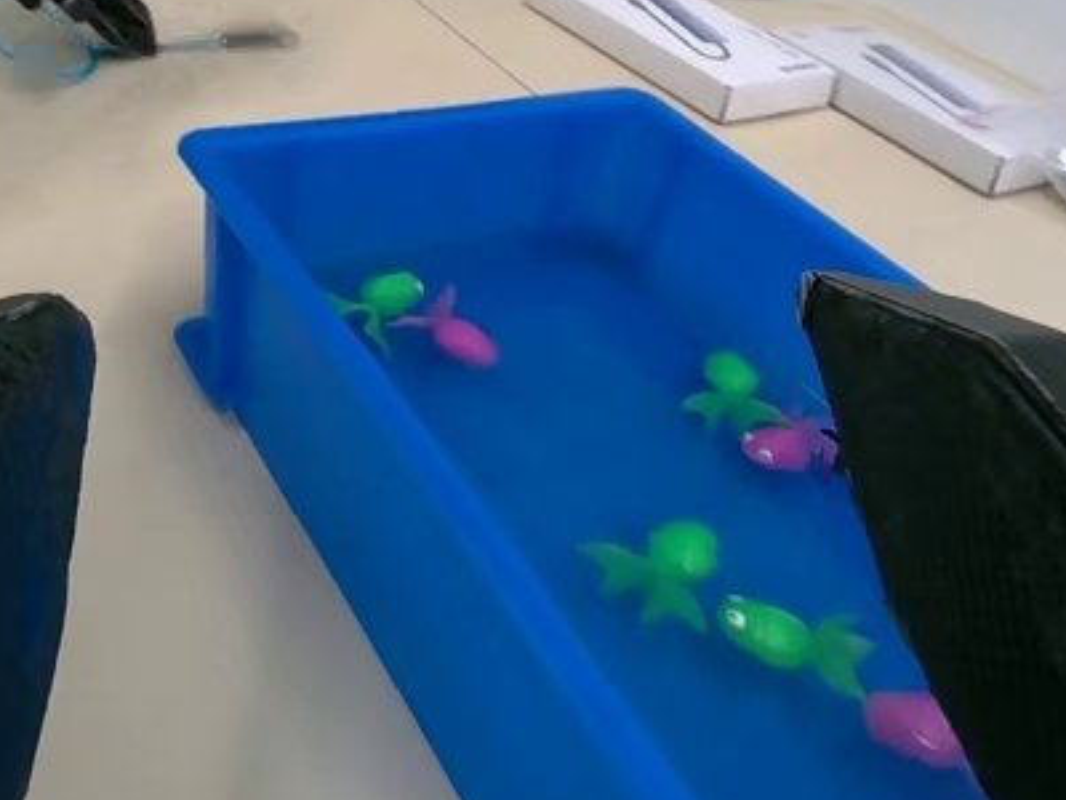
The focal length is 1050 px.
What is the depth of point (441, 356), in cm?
37.2
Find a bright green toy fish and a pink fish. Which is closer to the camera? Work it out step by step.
Bright green toy fish: pixel (760, 628), depth ≈ 27.6 cm
Pink fish: pixel (459, 340), depth ≈ 36.4 cm
Compare the depths: 27.6 < 36.4
Closer: bright green toy fish
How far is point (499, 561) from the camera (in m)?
0.217
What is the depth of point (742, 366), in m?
0.378
